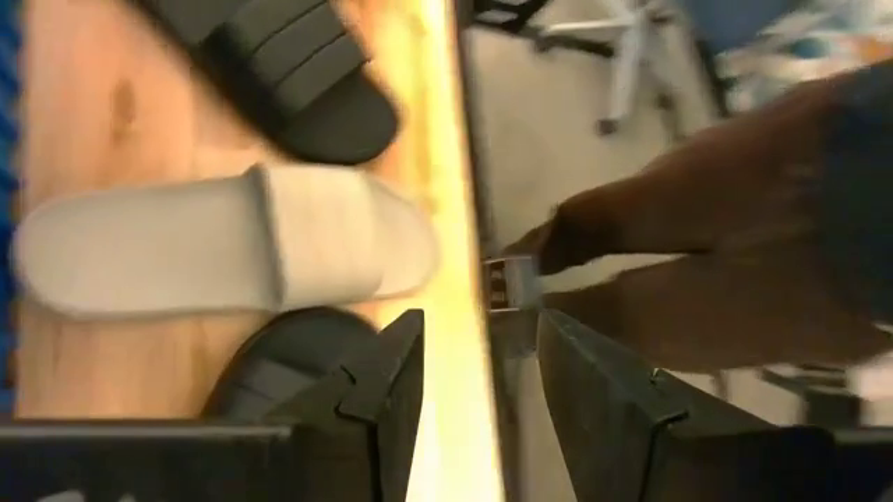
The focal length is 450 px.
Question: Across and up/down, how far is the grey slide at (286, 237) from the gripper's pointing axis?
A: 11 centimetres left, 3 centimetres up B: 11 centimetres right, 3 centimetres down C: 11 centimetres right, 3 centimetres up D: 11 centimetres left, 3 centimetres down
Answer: D: 11 centimetres left, 3 centimetres down

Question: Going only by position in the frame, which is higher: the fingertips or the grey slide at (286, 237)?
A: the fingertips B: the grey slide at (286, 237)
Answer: B: the grey slide at (286, 237)

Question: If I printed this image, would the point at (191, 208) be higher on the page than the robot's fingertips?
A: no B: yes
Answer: B: yes

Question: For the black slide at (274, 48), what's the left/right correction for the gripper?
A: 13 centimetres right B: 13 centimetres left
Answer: B: 13 centimetres left

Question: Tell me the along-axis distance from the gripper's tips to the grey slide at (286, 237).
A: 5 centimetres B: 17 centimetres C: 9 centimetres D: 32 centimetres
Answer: B: 17 centimetres

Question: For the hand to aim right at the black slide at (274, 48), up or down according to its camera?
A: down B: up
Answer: B: up

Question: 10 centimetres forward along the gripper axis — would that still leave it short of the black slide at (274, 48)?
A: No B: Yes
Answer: B: Yes

